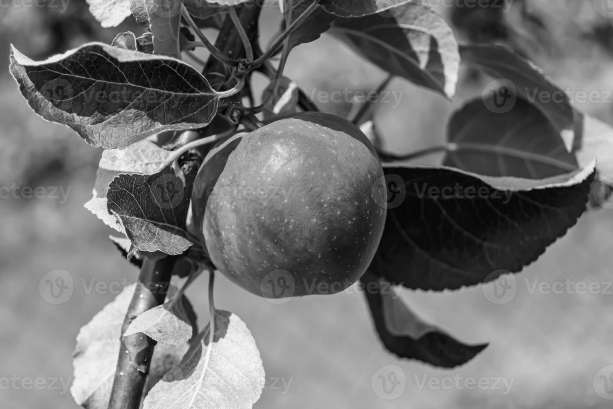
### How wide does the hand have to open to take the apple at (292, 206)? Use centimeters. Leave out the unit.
6.5

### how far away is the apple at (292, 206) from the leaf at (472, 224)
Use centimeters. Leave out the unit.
11.5

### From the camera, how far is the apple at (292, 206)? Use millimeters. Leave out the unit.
299

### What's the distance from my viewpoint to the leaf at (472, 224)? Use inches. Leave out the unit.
15.2

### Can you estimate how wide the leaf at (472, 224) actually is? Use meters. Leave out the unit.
0.048

